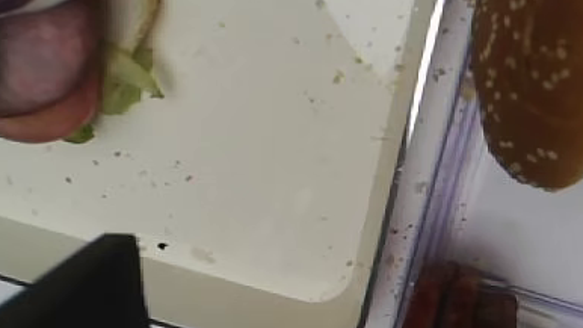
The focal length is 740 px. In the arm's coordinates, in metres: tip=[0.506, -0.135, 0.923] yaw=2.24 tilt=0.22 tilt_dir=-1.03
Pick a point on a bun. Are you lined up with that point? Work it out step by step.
Bun: pixel (564, 12)
Spot straight below the gripper: (465, 104)
Error right in the picture ≈ 0.023 m
Error up in the picture ≈ 0.032 m
Picture right, in the arm's axes = (cos(yaw), sin(yaw)) = (cos(2.24), sin(2.24)) = (-0.620, 0.784)
Picture up, in the arm's axes = (-sin(yaw), cos(yaw)) = (-0.784, -0.620)
Move = error right × picture right + error up × picture up = 0.023 × (-0.620, 0.784) + 0.032 × (-0.784, -0.620) = (-0.039, -0.002) m
Goal = tip + move = (0.506, -0.135) + (-0.039, -0.002) = (0.467, -0.137) m
Length of the move = √((-0.039)² + (-0.002)²) = 0.039 m
Lined up (within 0.02 m)? 0.039 ≥ 0.02, so no
